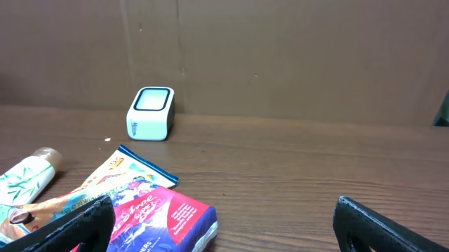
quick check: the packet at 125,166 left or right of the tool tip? Left.
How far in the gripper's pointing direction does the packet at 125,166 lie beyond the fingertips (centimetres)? 22.3 cm.
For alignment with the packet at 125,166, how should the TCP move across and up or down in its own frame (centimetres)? Left: 15.4 cm, then down: 13.6 cm.
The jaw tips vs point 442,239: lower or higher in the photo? Higher.
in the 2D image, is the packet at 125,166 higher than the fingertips Yes.
